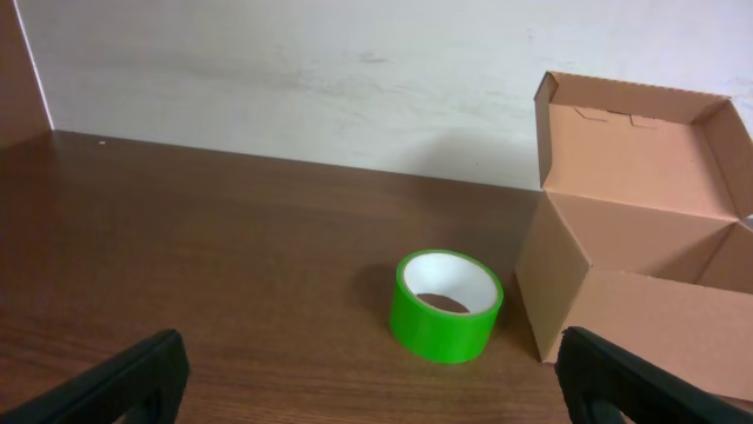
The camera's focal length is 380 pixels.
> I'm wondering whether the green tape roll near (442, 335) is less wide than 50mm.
Nope.
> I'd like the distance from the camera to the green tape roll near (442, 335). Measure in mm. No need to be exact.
295
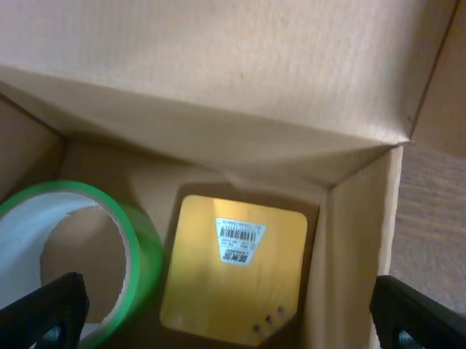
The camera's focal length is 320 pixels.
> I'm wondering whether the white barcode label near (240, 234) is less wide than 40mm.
Yep.
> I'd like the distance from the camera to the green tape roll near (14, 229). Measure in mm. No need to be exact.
173
